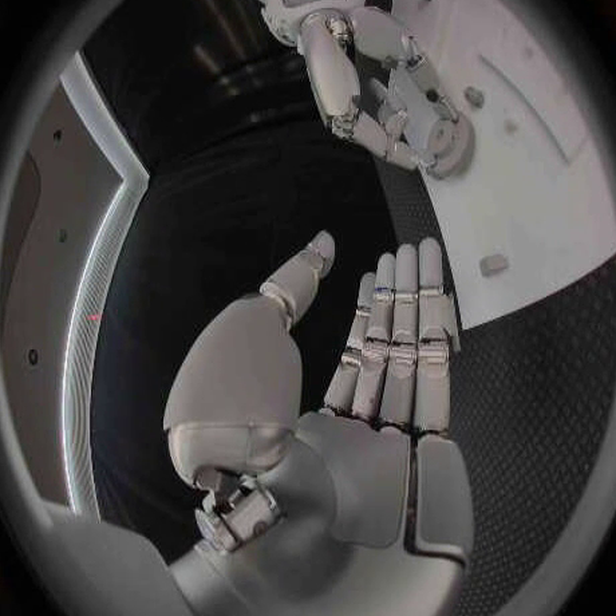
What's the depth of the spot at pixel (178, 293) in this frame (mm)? Around 751 mm
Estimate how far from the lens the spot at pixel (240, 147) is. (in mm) Around 1042 mm
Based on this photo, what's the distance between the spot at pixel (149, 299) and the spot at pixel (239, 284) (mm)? Around 549 mm
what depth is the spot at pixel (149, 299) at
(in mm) Around 755 mm
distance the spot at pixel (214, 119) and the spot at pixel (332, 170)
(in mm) Around 971 mm
